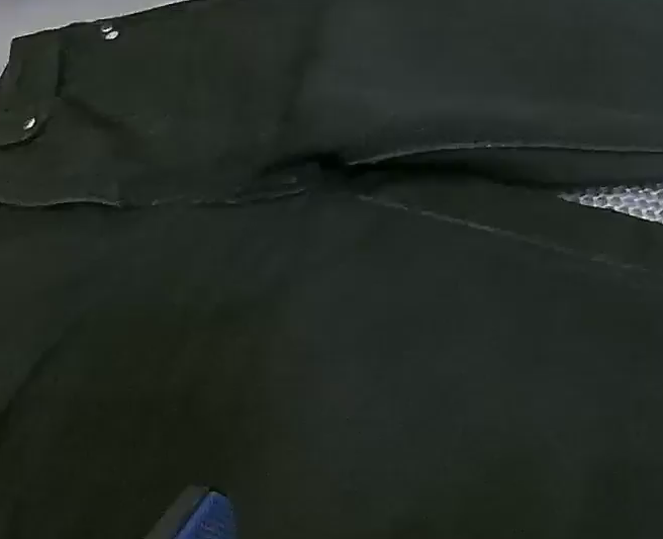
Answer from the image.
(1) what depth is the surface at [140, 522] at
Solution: 188 mm
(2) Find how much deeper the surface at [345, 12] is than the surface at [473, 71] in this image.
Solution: 54 mm
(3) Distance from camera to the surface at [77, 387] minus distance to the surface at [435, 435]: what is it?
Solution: 36 mm
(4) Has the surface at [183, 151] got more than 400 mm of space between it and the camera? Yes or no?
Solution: No
